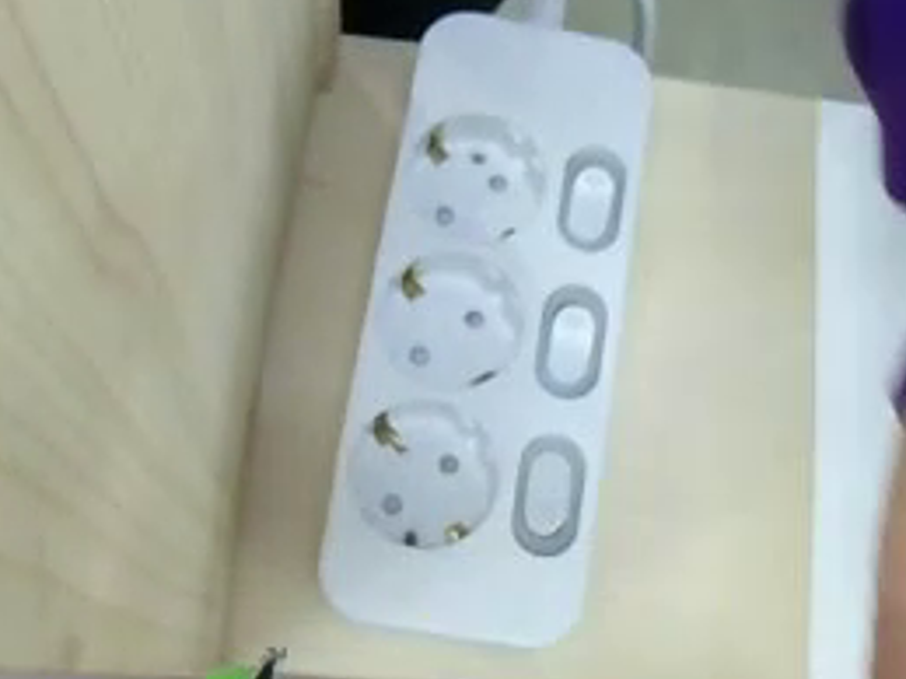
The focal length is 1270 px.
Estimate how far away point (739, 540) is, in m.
0.38
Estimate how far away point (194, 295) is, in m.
0.24
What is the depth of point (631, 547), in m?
0.37
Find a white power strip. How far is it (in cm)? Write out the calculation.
Position in the image: (470, 470)
Opposite edges: (369, 310), (621, 352)
Apparent size = √((621 - 369)² + (352 - 310)²) = 255 px
Physical size ≈ 7.0 cm
Depth = focal length × physical size / apparent size = 1270 × 7.0 / 255 = 34.9 cm
